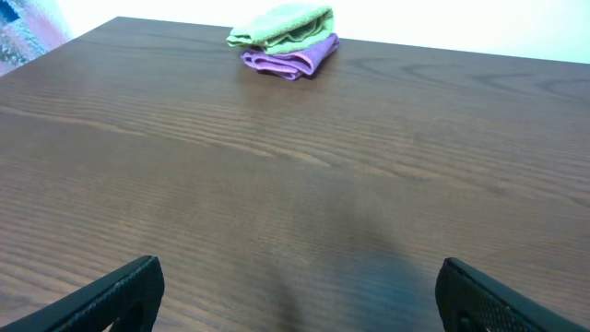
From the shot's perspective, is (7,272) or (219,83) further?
(219,83)

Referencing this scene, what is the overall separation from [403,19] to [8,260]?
63.7 centimetres

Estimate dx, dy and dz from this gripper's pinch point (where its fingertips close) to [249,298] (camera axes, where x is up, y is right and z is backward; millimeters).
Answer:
(-66, -36, -130)

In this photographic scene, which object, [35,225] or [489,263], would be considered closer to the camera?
[489,263]

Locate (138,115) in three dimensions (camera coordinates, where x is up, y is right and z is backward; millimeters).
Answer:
(66, -206, -385)

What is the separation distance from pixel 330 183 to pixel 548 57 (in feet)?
1.70

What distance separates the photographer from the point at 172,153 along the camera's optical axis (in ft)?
1.10

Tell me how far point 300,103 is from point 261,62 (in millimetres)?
103

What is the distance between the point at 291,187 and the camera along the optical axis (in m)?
0.30

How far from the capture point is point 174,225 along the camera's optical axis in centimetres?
26.9

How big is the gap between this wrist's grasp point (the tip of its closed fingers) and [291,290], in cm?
14.8

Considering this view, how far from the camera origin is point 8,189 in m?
0.29

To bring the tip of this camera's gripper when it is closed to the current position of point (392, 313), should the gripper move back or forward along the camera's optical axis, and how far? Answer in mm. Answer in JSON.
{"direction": "forward", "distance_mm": 123}

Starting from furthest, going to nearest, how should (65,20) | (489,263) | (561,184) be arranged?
(65,20)
(561,184)
(489,263)

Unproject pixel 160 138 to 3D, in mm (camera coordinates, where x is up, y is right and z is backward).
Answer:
(33, -163, -354)

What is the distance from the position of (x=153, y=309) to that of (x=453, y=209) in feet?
0.90

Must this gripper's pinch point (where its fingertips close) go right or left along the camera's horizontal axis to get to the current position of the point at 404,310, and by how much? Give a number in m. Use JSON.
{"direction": "right", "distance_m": 0.079}

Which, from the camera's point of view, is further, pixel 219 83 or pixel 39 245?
pixel 219 83

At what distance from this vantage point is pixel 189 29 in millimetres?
597

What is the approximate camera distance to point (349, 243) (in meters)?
0.26

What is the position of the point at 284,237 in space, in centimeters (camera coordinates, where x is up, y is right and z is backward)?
(-6.2, -1.2, -26.2)

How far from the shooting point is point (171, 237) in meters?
0.26

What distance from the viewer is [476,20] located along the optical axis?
526mm

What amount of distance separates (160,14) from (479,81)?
2.141 ft

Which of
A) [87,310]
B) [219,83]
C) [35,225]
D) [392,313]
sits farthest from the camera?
[219,83]

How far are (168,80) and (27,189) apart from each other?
0.752 feet

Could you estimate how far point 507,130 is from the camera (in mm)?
375
